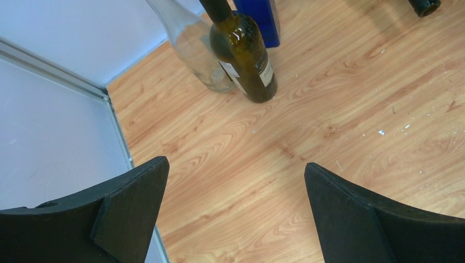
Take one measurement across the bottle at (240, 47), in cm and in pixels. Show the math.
True size ≈ 7.0 cm
Edge pixels: (216, 56), (262, 40)
Size in pixels = √((262 - 216)² + (56 - 40)²) = 49 px
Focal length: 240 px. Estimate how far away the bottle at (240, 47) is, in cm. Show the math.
Depth = focal length × true size / size in pixels = 240 × 7.0 / 49 = 34.3 cm
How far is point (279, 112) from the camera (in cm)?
48.5
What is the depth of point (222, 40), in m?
0.32
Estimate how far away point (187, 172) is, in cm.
51.9
